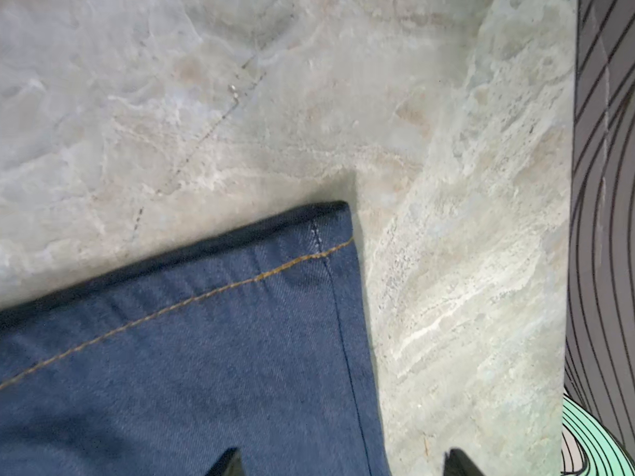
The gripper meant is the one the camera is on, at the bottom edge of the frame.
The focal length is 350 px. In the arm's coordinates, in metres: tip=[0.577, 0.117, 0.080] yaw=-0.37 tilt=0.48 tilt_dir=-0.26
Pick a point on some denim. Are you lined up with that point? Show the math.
Denim: at (44, 426)
Going straight down, the gripper lands at: (267, 334)
Error right in the image ≈ -0.076 m
Error up in the image ≈ -0.006 m
Image right, in the arm's axes = (cos(yaw), sin(yaw)) = (cos(-0.37), sin(-0.37)) = (0.932, -0.362)
Image up, in the arm's axes = (-sin(yaw), cos(yaw)) = (0.362, 0.932)
Move = error right · image right + error up · image up = -0.076 · (0.932, -0.362) + (-0.006) · (0.362, 0.932) = (-0.073, 0.022) m
Goal = tip + move = (0.577, 0.117) + (-0.073, 0.022) = (0.504, 0.139) m
Distance to move = √((-0.073)² + 0.022²) = 0.076 m
Lined up (within 0.02 m)? 0.076 ≥ 0.02, so no
